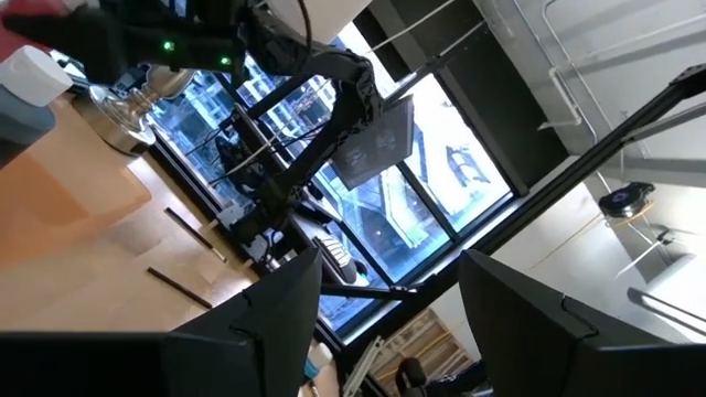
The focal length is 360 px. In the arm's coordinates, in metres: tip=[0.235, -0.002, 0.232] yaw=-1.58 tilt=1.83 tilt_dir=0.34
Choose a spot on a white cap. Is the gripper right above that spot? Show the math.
White cap: at (35, 78)
Going straight down, the gripper lands: below the picture
Gap right in the picture ≈ -0.193 m
Gap up in the picture ≈ 0.081 m
Picture right, in the arm's axes = (cos(yaw), sin(yaw)) = (cos(-1.58), sin(-1.58)) = (-0.009, -1.000)
Picture up, in the arm's axes = (-sin(yaw), cos(yaw)) = (1.000, -0.009)
Move = gap right × picture right + gap up × picture up = -0.193 × (-0.009, -1.000) + 0.081 × (1.000, -0.009) = (0.083, 0.192) m
Target = tip + move = (0.235, -0.002) + (0.083, 0.192) = (0.318, 0.190) m
Distance to move = √(0.083² + 0.192²) = 0.209 m
Lined up (within 0.02 m)? 0.209 ≥ 0.02, so no
